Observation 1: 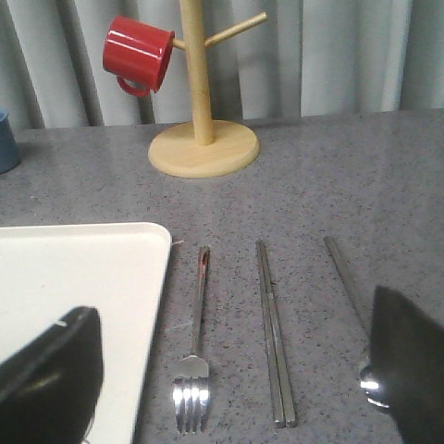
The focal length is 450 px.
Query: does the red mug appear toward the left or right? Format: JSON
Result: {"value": "left"}
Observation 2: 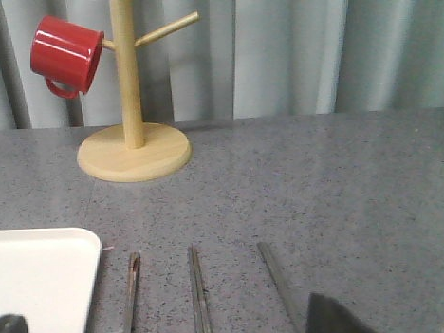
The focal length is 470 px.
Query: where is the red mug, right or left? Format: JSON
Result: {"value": "left"}
